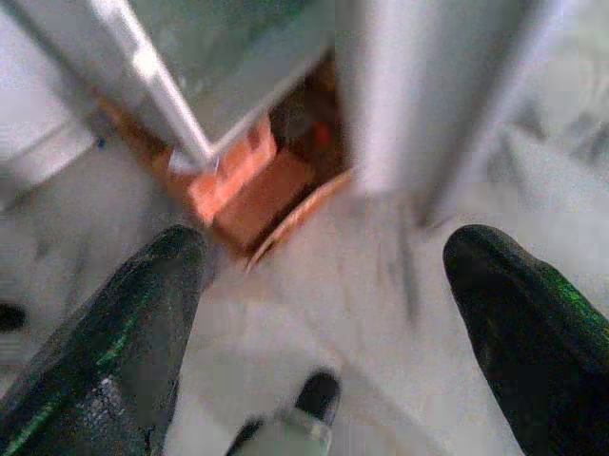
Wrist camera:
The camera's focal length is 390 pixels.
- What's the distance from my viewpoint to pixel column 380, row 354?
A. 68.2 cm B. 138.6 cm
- A. 68.2 cm
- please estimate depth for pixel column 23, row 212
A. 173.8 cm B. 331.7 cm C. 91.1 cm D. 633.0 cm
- C. 91.1 cm
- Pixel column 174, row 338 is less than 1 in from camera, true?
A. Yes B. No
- B. No
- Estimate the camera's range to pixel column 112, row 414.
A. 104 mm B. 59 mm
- B. 59 mm
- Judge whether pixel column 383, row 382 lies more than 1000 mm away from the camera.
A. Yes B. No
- B. No
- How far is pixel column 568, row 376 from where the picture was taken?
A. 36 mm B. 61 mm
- B. 61 mm
